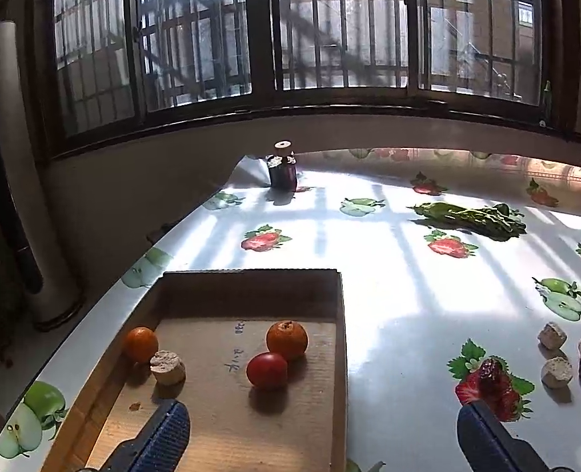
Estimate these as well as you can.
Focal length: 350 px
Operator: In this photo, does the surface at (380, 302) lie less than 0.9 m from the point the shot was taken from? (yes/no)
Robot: Yes.
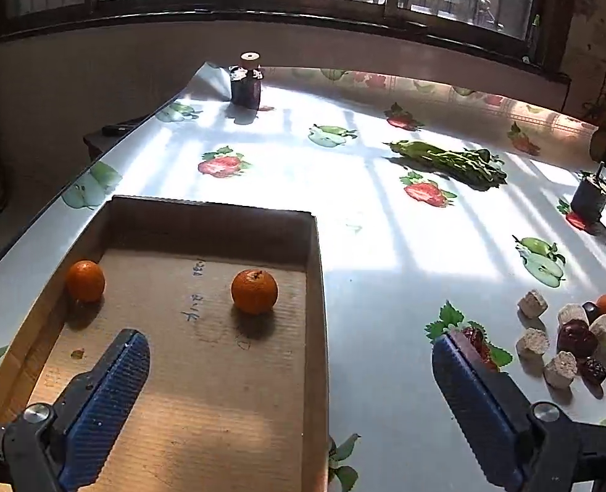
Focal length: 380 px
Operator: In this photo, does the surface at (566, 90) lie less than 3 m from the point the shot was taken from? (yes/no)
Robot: Yes.
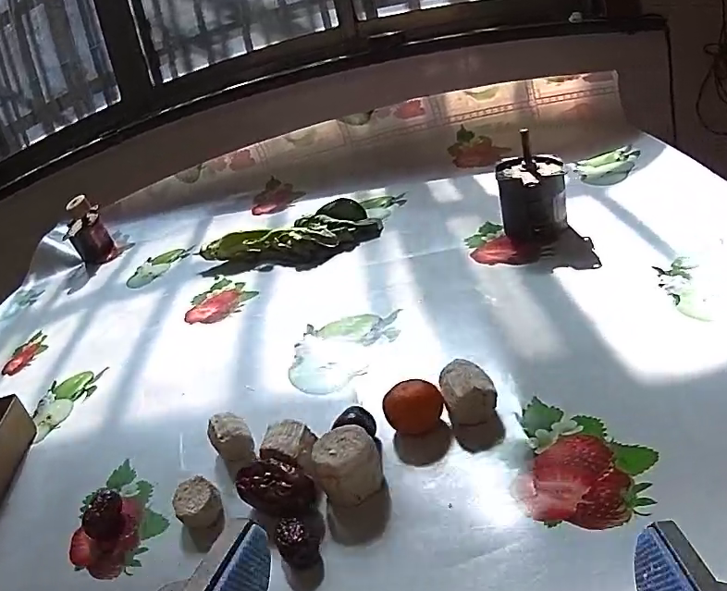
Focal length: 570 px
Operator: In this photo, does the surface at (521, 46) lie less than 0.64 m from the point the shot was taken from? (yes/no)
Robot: No.
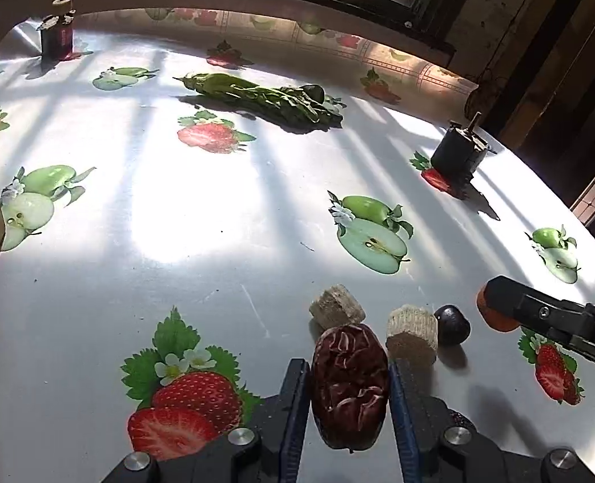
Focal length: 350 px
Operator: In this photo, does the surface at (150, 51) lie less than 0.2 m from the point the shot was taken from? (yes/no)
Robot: No.
